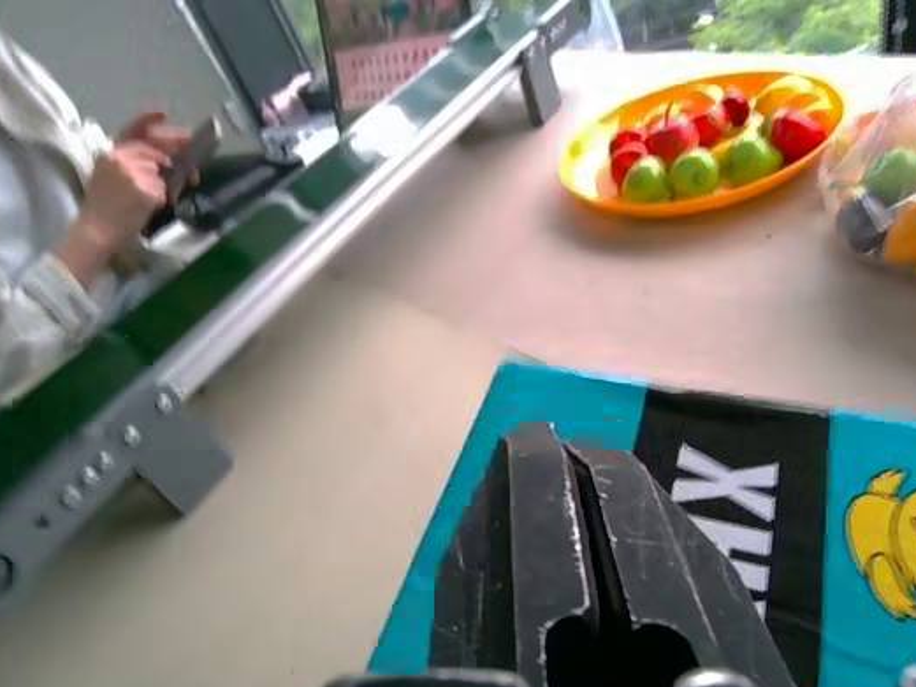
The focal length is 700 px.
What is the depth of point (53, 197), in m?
0.847
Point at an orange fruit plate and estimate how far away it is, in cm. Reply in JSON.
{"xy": [582, 171], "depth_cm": 50.5}
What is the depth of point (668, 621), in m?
0.062
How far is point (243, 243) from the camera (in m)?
0.448
